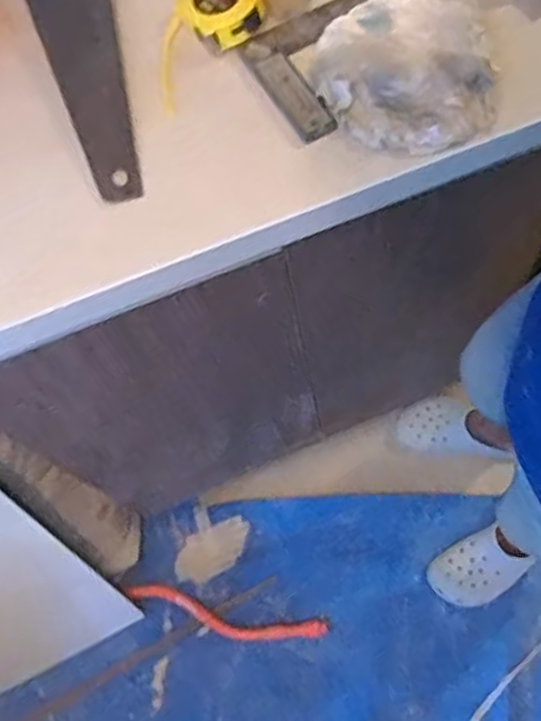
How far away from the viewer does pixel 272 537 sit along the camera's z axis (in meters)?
1.410

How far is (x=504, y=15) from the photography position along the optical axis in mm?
704

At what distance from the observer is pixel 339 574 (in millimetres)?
1379

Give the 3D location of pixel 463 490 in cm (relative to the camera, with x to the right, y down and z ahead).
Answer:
(38.2, 25.8, 140.8)

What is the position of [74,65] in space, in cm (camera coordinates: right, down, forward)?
(-17.1, -26.4, 70.8)

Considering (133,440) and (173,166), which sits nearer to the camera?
(173,166)

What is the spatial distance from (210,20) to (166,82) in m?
0.070

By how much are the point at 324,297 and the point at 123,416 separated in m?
0.298

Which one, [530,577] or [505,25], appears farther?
[530,577]

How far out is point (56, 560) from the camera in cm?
126.6

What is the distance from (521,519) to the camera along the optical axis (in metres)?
0.727

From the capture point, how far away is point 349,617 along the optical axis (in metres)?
1.342

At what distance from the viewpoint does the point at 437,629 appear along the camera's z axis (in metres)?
1.317

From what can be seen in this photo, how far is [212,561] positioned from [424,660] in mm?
430

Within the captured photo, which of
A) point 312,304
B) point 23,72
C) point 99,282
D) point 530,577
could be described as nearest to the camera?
point 99,282

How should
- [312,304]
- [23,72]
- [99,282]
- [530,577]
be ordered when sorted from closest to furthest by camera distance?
[99,282]
[23,72]
[312,304]
[530,577]

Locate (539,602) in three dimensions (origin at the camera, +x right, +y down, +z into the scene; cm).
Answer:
(50.4, 45.6, 131.0)

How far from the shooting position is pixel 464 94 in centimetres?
66.2

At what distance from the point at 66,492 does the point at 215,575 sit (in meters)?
0.320

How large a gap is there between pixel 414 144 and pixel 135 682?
1091mm

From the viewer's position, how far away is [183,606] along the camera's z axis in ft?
4.473

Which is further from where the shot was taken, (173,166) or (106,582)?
(106,582)

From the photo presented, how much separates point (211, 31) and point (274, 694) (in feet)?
3.553
